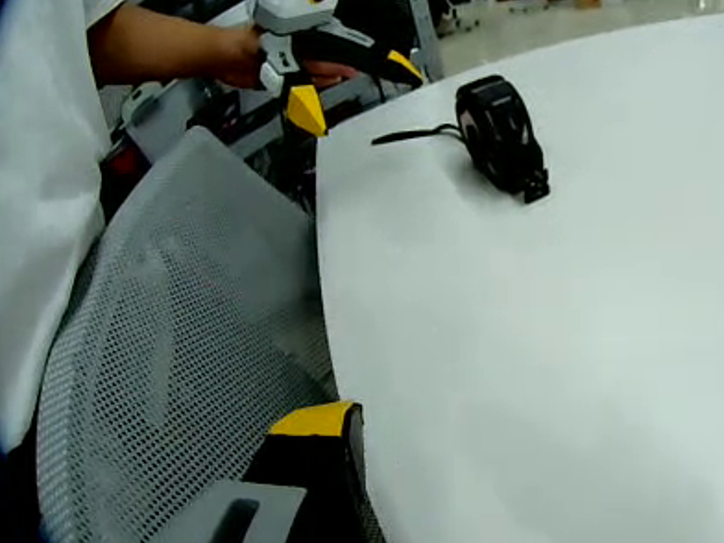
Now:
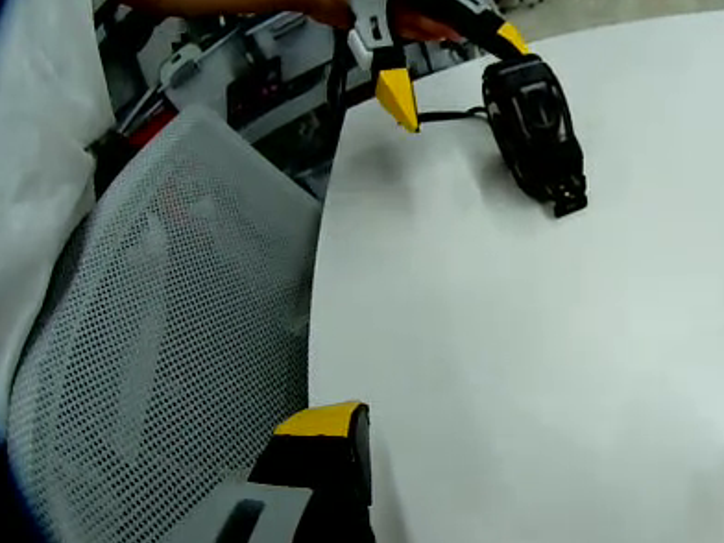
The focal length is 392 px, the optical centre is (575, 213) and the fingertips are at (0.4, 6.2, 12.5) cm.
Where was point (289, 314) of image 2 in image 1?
[295, 313]
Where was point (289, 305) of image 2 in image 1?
[293, 305]
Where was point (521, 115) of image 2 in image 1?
[494, 124]
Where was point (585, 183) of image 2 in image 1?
[547, 175]
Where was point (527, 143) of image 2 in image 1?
[499, 145]
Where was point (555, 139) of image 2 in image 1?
[519, 142]
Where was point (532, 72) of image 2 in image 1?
[499, 89]
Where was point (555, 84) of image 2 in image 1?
[517, 97]
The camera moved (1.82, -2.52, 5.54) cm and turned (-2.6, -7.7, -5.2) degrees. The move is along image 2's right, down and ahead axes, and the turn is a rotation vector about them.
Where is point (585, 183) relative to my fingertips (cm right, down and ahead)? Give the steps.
Same point in image 1: (547, 175)
Lens distortion: small
Corrected for the turn = (547, 175) rotated by (2.6, 7.7, 5.2) degrees = (604, 157)
Parallax in y = 157 - 183 = -26 px
Pixels from centre = 157 - 213 = -56 px
Depth = (focal length * move down - pixels from centre * move ahead) / parallax = (392 * (-2.52) - (-56) * 5.54) / (-26) = (-987.84 - (-310.24)) / (-26) = -677.6 / (-26) = 26.1 cm
Right of the camera = (x - centre x) * depth / focal length = (585 - 575) * 26.1 / 392 = 0.7 cm
Down from the camera = (y - centre y) * depth / focal length = (183 - 213) * 26.1 / 392 = -2.0 cm
Offset = (right, down, depth) - fingertips = (0.7, -2.0, 26.1) - (0.4, 6.2, 12.5) = (0.3, -8.2, 13.6) cm
Would closing now pinch that exact spot? no
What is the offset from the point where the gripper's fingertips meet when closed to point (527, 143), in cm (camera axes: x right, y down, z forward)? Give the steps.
Same point in image 1: (499, 145)
Lens distortion: small
Corrected for the turn = (499, 145) rotated by (2.6, 7.7, 5.2) degrees = (559, 124)
Parallax in x = 559 - 527 = 32 px
Pixels from centre = 559 - 575 = -16 px
Depth = (focal length * move right - pixels from centre * move ahead) / parallax = (392 * 1.82 - (-16) * 5.54) / 32 = (713.44 - (-88.64)) / 32 = 802.08 / 32 = 25.1 cm
Right of the camera = (x - centre x) * depth / focal length = (527 - 575) * 25.1 / 392 = -3.1 cm
Down from the camera = (y - centre y) * depth / focal length = (143 - 213) * 25.1 / 392 = -4.5 cm
Offset = (right, down, depth) - fingertips = (-3.1, -4.5, 25.1) - (0.4, 6.2, 12.5) = (-3.5, -10.7, 12.6) cm
Would closing now pinch that exact spot? no
